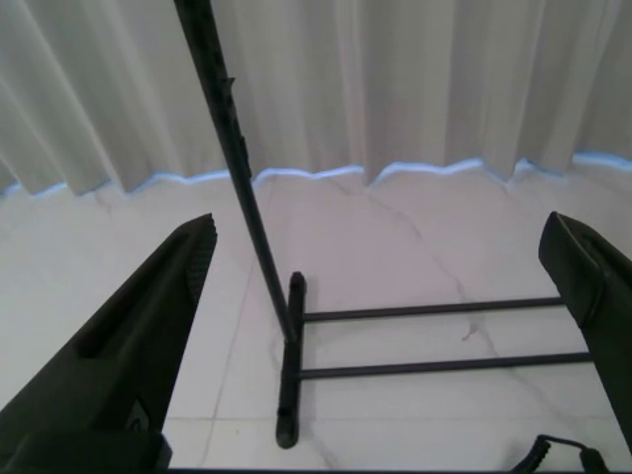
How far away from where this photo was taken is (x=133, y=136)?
1.37 metres

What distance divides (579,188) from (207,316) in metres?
1.10

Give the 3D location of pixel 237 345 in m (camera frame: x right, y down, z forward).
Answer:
(-0.174, 0.245, 0.971)

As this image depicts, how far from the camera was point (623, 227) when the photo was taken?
106.9 cm

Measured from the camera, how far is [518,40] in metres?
1.04

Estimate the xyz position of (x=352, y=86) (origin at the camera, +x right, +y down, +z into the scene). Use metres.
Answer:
(0.101, -0.412, 1.159)

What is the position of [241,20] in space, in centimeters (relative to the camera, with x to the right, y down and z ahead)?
(-18.9, -55.8, 110.7)

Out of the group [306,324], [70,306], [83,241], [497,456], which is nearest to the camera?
[497,456]

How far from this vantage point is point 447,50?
1.08 meters

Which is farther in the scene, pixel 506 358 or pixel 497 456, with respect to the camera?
pixel 506 358

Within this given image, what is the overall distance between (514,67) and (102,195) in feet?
4.31

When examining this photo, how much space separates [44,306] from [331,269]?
74.4cm

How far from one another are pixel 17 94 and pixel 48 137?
0.14 meters

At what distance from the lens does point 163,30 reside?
1117 millimetres

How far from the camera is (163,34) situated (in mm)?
1125

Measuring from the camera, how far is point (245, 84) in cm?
122.1

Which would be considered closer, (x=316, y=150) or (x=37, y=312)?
(x=37, y=312)

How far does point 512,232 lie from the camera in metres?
1.11

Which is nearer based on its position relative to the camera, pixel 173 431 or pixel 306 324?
pixel 173 431

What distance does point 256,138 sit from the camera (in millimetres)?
1329

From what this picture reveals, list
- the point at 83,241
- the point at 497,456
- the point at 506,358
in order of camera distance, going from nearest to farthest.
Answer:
1. the point at 497,456
2. the point at 506,358
3. the point at 83,241

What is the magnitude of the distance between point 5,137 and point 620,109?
182.5 centimetres

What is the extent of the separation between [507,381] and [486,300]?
0.654ft
